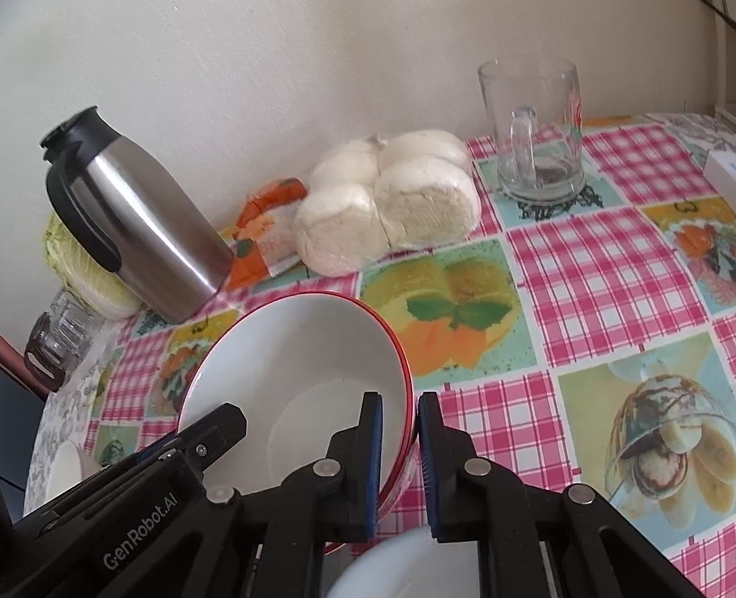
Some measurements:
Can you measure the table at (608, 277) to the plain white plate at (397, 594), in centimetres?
Roughly 22.4 cm
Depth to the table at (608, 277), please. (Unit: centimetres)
Roughly 18.8 cm
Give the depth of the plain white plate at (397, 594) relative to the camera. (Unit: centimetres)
Roughly 10.6 cm
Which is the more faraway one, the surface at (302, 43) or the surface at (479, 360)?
The surface at (302, 43)
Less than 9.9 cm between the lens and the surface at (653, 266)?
Nope
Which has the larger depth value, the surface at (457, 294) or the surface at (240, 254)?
The surface at (240, 254)
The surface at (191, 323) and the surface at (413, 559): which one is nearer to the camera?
The surface at (413, 559)
